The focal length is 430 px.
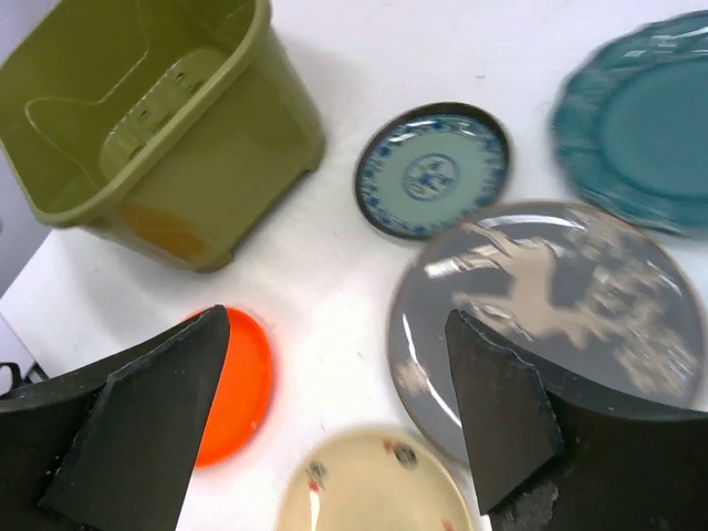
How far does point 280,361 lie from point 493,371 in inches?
12.91

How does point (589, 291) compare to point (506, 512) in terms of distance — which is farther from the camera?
point (589, 291)

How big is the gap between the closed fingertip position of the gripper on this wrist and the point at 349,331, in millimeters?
245

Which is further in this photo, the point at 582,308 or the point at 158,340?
the point at 582,308

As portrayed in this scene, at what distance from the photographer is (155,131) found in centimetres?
60.5

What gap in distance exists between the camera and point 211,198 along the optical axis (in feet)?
1.311

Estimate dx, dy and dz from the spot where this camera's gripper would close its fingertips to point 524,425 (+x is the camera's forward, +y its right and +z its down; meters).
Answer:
(-0.066, 0.039, 0.013)

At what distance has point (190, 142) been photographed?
0.347 metres

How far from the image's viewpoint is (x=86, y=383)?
0.271 feet

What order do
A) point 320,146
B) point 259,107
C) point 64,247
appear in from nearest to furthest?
point 259,107 → point 320,146 → point 64,247

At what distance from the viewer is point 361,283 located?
0.406 m

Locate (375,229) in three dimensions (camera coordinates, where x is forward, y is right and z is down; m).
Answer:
(0.424, 0.021, -0.042)

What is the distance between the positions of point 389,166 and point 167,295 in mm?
292

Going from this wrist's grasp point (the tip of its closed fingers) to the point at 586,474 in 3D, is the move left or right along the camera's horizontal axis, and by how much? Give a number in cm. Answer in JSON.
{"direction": "right", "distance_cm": 4.0}

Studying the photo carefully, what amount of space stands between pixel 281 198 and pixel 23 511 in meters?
0.442

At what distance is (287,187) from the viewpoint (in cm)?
46.4

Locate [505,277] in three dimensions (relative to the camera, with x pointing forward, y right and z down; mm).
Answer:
(346, 121, 4)

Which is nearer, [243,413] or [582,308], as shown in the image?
[582,308]

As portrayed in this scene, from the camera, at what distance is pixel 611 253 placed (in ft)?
1.033

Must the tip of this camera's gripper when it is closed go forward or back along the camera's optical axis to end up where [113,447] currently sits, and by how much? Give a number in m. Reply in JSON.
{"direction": "back", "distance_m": 0.068}

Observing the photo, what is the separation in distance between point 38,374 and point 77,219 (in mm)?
321

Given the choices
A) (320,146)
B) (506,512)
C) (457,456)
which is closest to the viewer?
(506,512)

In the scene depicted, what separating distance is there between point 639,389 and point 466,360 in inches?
8.69

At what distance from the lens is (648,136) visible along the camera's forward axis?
34.5cm

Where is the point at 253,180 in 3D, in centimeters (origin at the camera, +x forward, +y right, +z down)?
(42.3, -9.8, -8.9)

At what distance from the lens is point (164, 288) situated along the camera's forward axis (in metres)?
0.507

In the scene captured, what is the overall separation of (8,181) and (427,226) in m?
0.619
